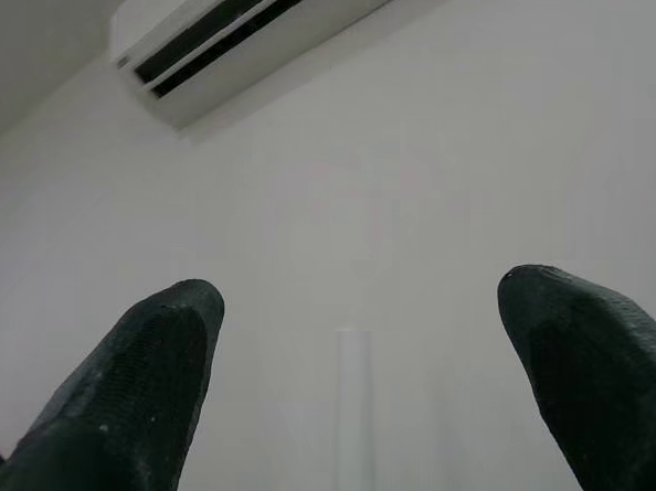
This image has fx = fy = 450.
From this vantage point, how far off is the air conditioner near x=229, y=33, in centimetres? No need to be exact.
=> The z-distance from the camera to the air conditioner near x=229, y=33 is 51 centimetres.
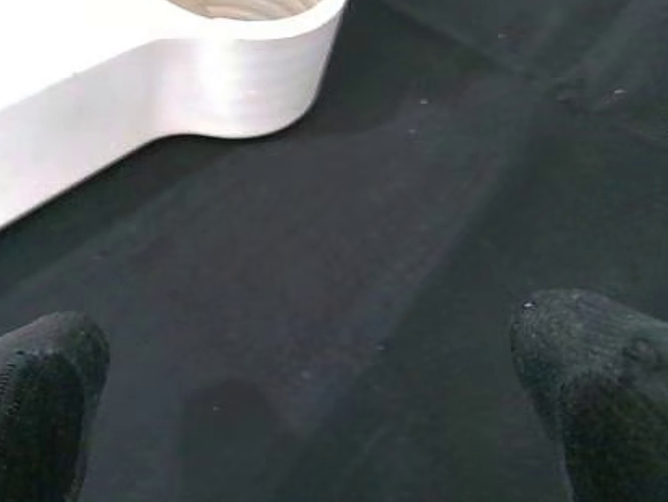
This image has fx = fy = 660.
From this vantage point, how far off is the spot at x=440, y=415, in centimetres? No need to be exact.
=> The z-distance from the camera to the spot at x=440, y=415 is 19 centimetres.
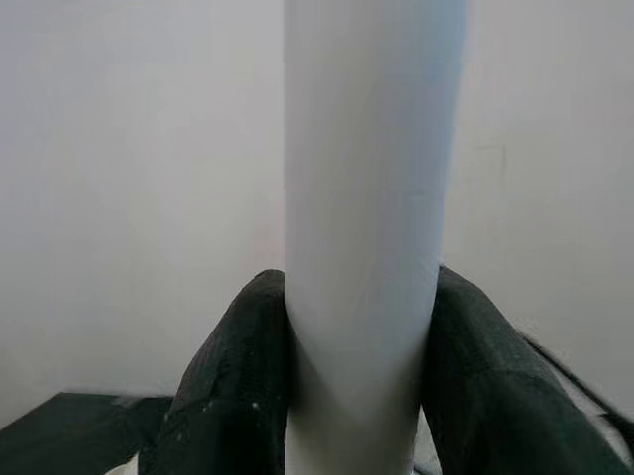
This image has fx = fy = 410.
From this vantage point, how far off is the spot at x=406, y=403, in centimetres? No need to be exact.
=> The z-distance from the camera to the spot at x=406, y=403 is 8 centimetres.
